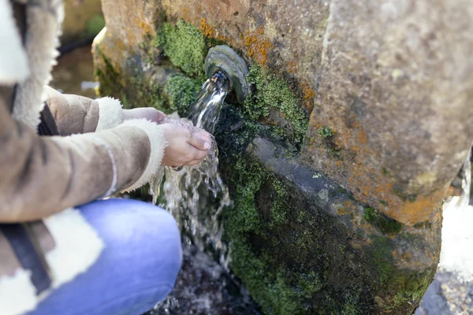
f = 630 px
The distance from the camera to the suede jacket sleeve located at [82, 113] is 140 cm.
